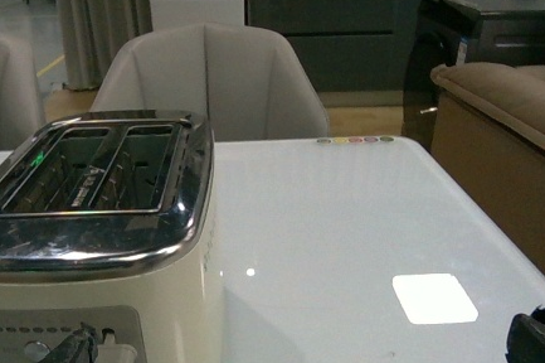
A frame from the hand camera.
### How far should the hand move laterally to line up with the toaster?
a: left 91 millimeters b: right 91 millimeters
a

